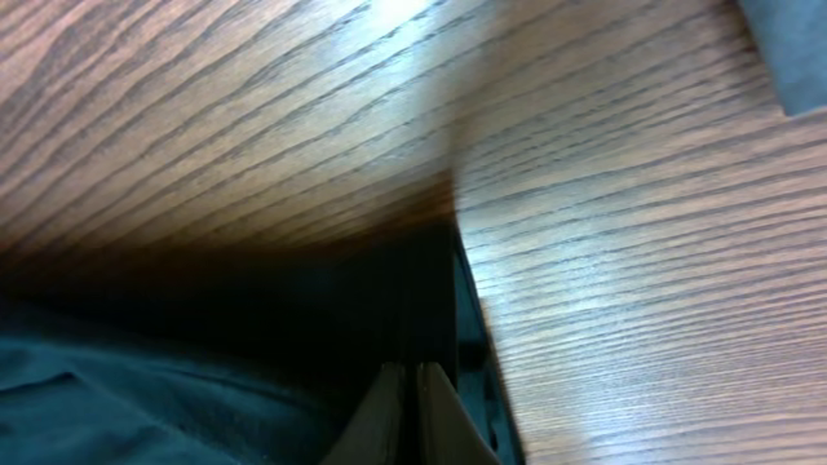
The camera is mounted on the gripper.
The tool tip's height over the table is 0.091 m.
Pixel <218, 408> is 0.023 m above the table.
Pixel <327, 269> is 0.000 m above the table.
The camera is 0.152 m above the table.
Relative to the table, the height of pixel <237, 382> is 0.025 m.
